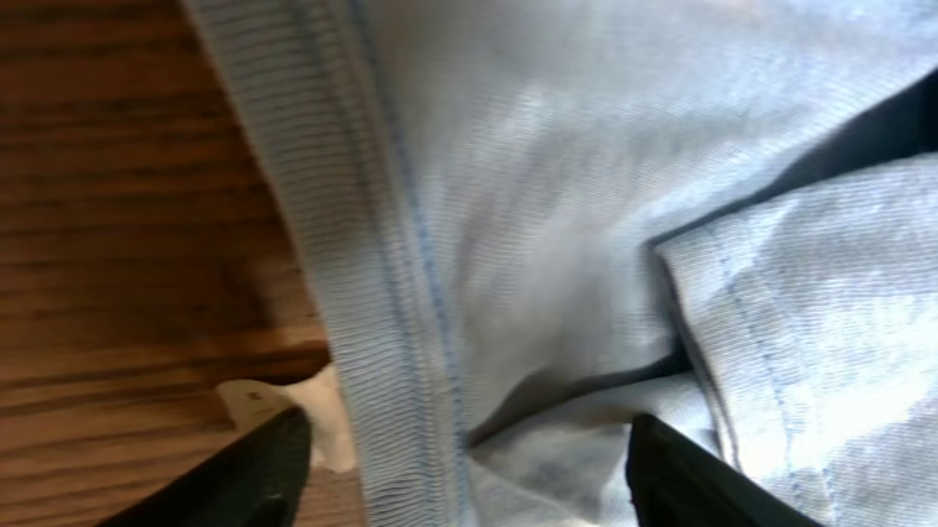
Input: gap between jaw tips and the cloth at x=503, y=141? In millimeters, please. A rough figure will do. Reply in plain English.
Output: The straight-line distance between the gripper tips and the cloth at x=503, y=141 is 58 millimetres.
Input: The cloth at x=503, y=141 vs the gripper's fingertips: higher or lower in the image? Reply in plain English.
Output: In the image, the cloth at x=503, y=141 appears higher than the gripper's fingertips.
